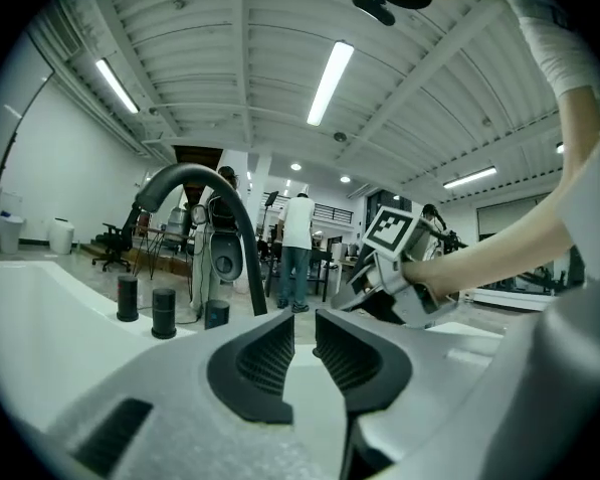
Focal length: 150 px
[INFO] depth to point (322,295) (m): 2.89
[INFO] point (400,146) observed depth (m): 2.22
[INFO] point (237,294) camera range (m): 2.15
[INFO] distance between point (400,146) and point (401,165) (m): 0.68
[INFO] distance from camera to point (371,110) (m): 1.68
